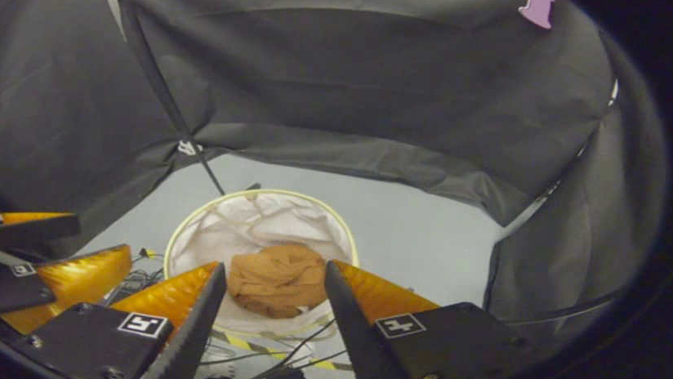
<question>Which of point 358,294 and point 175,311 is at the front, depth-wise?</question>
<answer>point 175,311</answer>
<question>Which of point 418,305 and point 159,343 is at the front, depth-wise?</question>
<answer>point 159,343</answer>
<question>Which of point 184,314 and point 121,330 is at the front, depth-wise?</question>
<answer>point 121,330</answer>
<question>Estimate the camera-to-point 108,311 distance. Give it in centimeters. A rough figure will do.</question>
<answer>5</answer>
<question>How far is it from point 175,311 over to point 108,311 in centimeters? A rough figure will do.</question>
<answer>3</answer>
